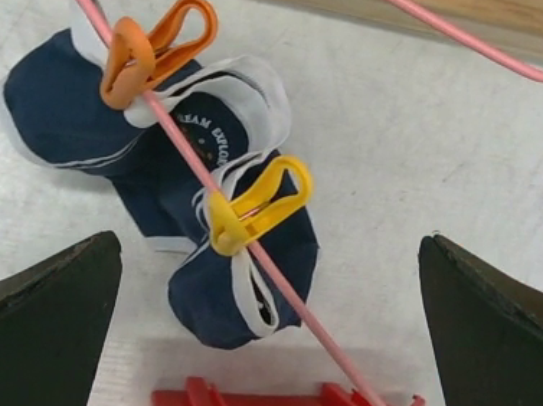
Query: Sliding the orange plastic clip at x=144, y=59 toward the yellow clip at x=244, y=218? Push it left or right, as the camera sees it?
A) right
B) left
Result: A) right
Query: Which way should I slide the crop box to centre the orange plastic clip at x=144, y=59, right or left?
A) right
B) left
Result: B) left
